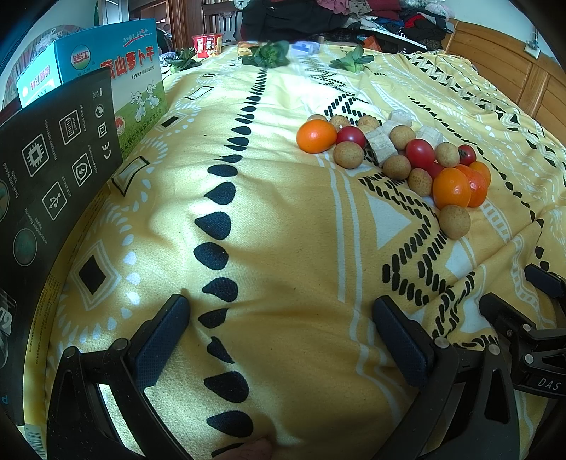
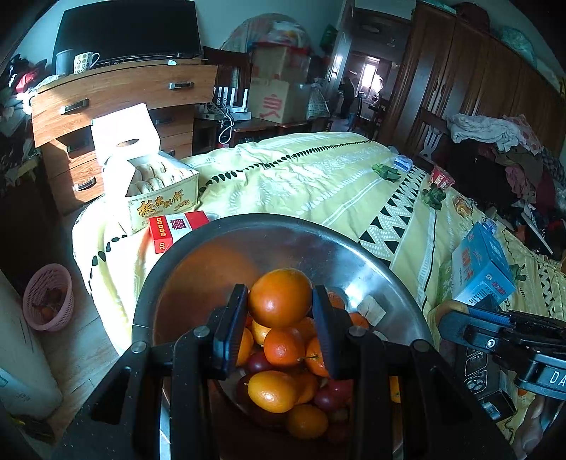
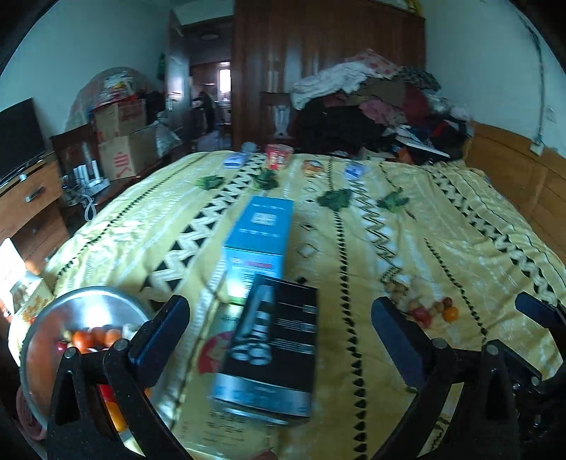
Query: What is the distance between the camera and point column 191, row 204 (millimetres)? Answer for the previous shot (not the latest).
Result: 350mm
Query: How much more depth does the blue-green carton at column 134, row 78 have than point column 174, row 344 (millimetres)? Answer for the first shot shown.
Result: 76mm
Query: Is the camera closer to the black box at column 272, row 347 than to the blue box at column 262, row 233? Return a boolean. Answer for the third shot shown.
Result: true
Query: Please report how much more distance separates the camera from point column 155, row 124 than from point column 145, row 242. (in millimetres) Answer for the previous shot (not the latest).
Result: 529mm
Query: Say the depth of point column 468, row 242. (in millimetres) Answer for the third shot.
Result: 554mm
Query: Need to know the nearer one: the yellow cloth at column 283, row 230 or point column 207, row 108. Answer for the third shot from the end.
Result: the yellow cloth at column 283, row 230
